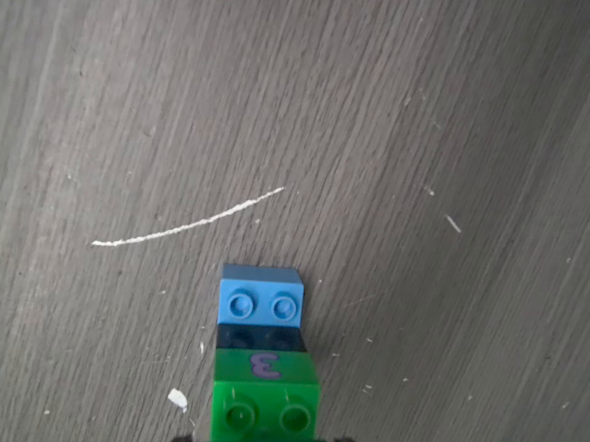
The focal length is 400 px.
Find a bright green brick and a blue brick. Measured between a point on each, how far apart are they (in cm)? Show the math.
Bright green brick: pixel (265, 388), depth: about 11.5 cm
Blue brick: pixel (262, 293), depth: about 15.2 cm
Offset in the image plane: about 2.0 cm
Depth offset = 15.2 - 11.5 = 3.7 cm
Total distance = sqrt(offset in the image plane^2 + depth offset^2) = sqrt(2.0^2 + 3.7^2) = 4.2 cm
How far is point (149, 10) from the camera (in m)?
0.149
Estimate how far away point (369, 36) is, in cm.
15.6
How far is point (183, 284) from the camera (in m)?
0.169
